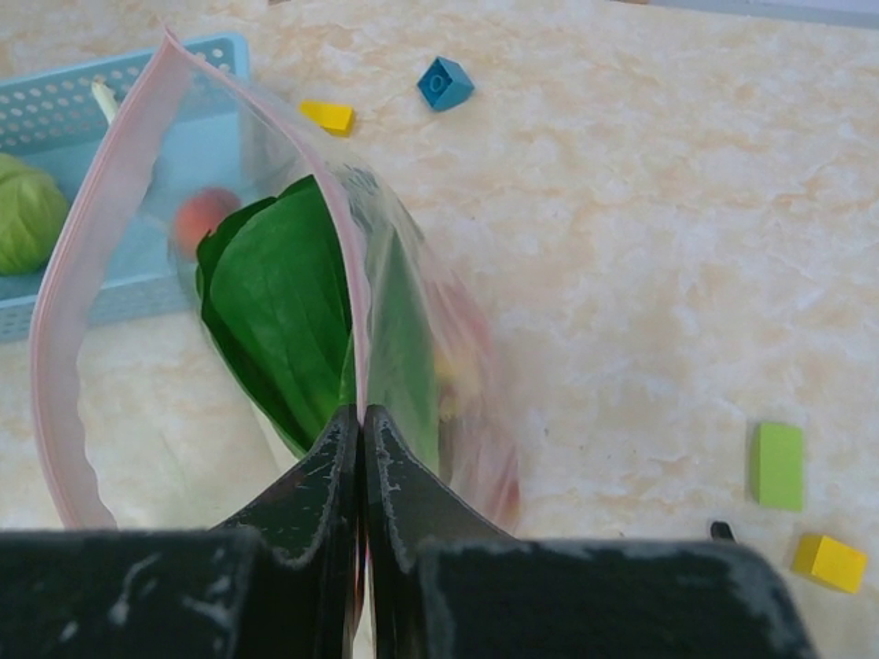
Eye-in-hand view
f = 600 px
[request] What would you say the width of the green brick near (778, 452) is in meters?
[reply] 0.031 meters
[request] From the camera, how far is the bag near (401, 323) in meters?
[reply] 0.170 meters
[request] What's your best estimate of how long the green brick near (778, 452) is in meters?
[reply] 0.053 meters
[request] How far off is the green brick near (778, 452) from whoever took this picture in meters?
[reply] 0.386 meters
